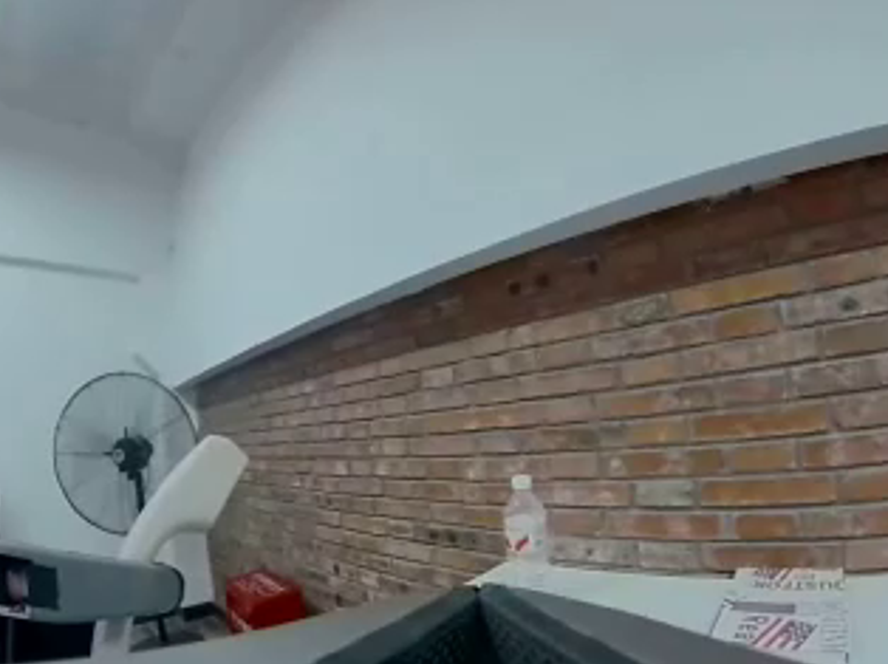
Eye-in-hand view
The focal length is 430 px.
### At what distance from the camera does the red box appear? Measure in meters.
The depth of the red box is 1.270 metres.

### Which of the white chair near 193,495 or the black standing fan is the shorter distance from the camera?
Comparing the white chair near 193,495 with the black standing fan, the nearer to the camera is the white chair.

